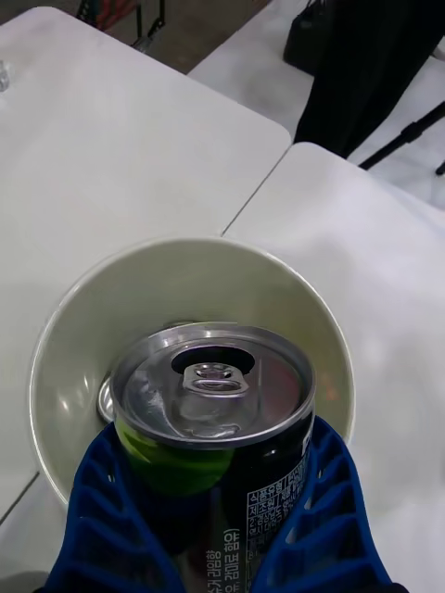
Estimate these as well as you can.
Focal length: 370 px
camera depth of the spot at (219, 240): 272 mm
camera depth of the spot at (260, 44): 2196 mm
camera depth of the spot at (57, 343): 237 mm
camera depth of the spot at (182, 60): 2044 mm
camera depth of the spot at (41, 167): 566 mm
